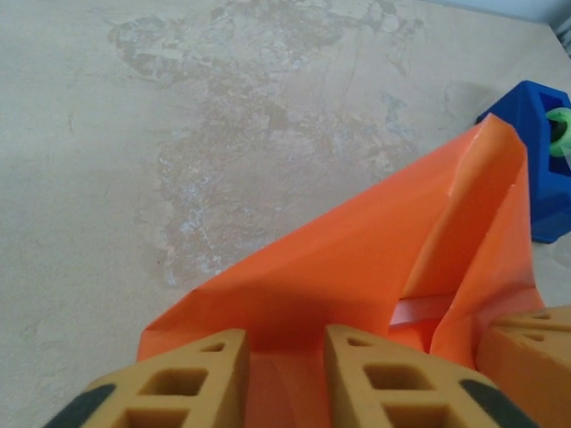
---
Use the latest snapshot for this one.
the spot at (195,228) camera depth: 26.3 cm
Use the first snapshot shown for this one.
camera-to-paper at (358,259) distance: 9.1 cm
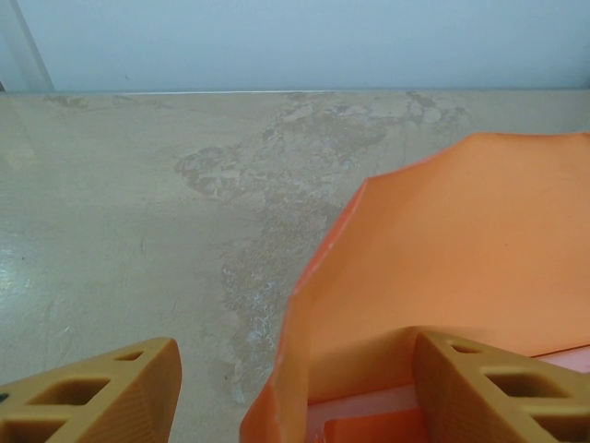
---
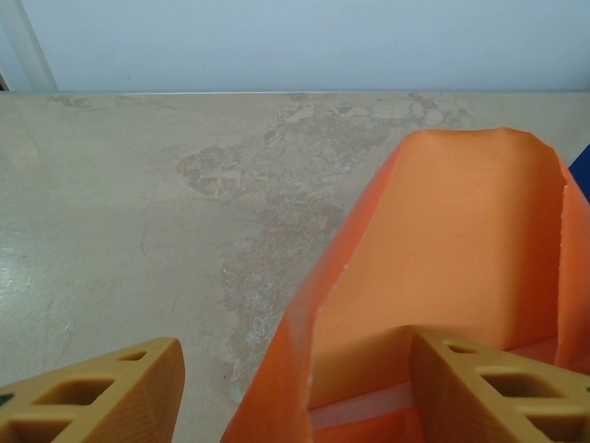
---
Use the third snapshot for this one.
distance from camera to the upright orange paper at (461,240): 8.9 cm
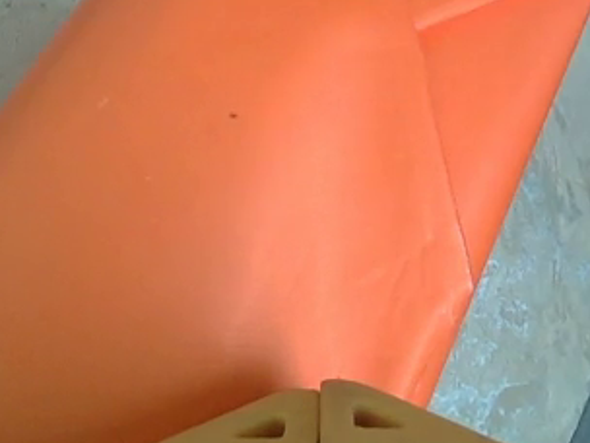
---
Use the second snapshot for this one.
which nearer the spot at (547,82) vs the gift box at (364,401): the gift box at (364,401)
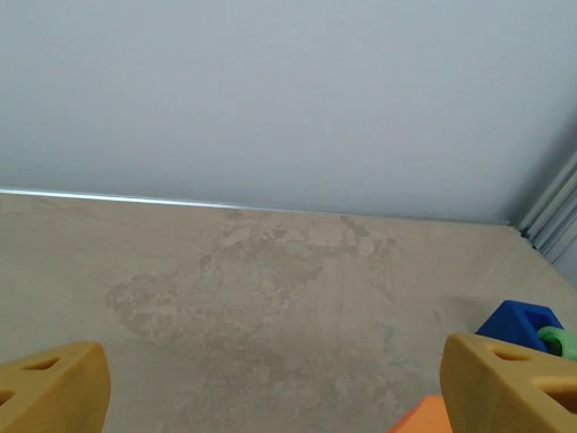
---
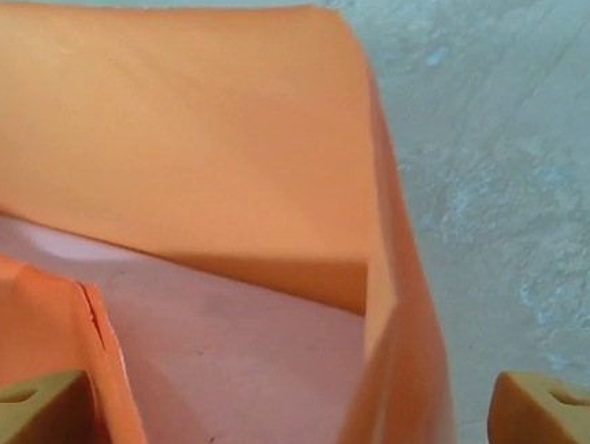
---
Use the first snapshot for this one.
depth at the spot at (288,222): 28.8 cm
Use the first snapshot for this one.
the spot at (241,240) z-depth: 27.0 cm
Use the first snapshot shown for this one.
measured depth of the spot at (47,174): 24.6 cm
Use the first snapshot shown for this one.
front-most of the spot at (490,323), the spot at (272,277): the spot at (272,277)
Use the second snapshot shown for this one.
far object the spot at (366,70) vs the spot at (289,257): the spot at (366,70)
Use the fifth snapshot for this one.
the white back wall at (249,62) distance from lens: 52.0 cm
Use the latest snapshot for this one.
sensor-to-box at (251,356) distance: 24.1 cm
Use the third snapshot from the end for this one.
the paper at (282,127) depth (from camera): 9.7 cm
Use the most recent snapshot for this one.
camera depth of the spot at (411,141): 28.9 cm
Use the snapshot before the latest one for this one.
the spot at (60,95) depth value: 48.0 cm
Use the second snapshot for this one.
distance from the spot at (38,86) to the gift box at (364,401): 60.1 cm
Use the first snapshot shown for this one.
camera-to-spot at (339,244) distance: 8.8 cm
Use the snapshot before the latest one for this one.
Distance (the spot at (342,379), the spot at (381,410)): 4.2 cm
